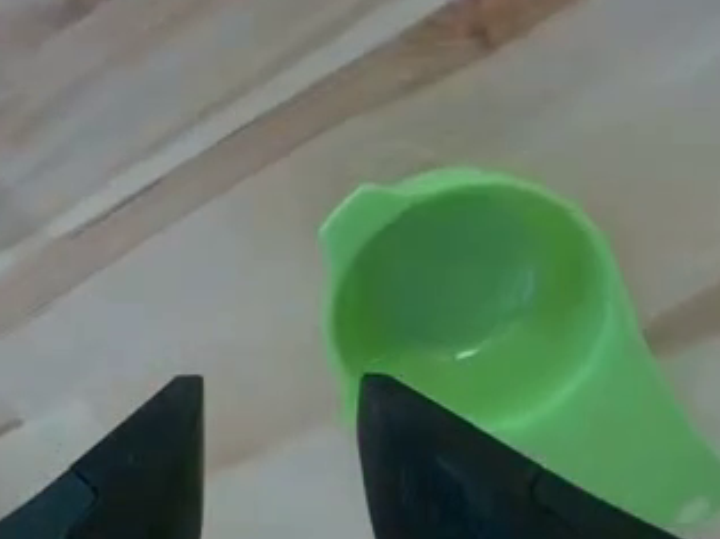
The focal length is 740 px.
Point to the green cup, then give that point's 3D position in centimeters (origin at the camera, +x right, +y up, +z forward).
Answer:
(506,332), at (3.7, -1.6, 20.2)

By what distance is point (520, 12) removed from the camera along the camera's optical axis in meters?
0.188

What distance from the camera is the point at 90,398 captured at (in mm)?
217

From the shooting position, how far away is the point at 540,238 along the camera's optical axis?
0.188 m

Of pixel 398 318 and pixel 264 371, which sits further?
pixel 264 371

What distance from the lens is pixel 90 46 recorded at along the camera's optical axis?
18.0 centimetres

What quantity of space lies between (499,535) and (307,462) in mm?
169

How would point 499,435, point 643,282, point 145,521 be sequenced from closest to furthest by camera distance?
point 145,521
point 499,435
point 643,282

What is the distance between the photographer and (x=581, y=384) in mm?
188

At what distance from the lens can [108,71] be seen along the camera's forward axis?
7.20 inches

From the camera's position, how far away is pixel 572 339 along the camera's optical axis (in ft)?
0.622

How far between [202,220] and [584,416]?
109mm

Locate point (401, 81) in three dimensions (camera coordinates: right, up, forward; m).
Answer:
(0.009, 0.047, 0.191)

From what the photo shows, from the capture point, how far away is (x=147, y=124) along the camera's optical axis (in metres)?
0.189

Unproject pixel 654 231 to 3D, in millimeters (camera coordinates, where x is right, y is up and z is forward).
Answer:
(76, 10, 212)

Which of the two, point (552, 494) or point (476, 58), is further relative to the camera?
point (476, 58)

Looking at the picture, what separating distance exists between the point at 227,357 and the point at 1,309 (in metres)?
0.069

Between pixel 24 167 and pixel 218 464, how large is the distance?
108 mm
